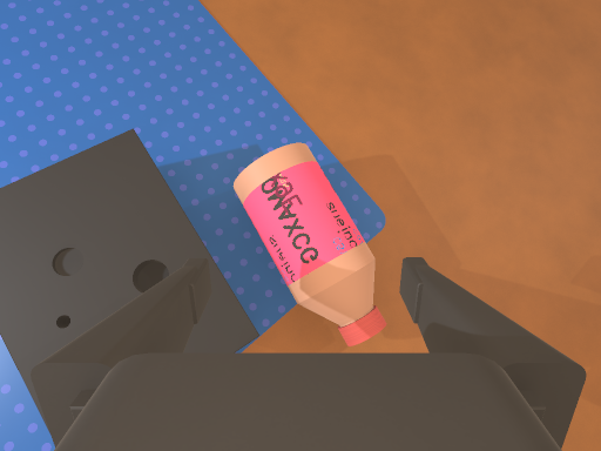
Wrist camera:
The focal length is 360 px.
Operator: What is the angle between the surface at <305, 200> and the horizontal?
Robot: 1 degree
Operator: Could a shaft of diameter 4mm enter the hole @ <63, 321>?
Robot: yes
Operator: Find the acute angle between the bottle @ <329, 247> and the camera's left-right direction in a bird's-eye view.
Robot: 60 degrees
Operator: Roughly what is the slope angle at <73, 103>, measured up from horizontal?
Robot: 0 degrees
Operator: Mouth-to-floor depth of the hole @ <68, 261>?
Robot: 3mm
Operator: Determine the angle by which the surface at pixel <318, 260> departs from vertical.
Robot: 69 degrees
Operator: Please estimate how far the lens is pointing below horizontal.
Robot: 73 degrees
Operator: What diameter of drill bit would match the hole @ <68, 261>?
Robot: 16mm
